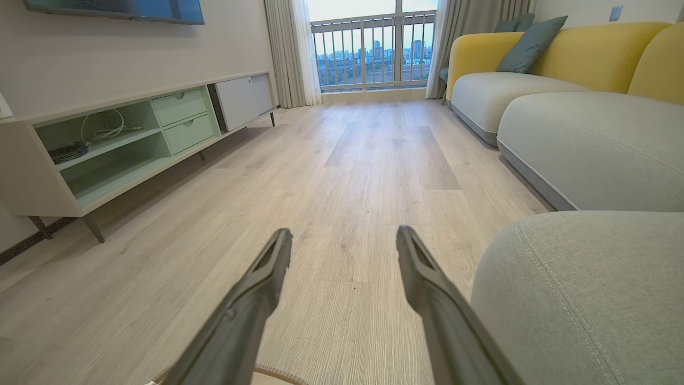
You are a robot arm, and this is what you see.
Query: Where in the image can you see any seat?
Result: [577, 289]
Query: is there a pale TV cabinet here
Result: yes
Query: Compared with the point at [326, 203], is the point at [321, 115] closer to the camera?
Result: no
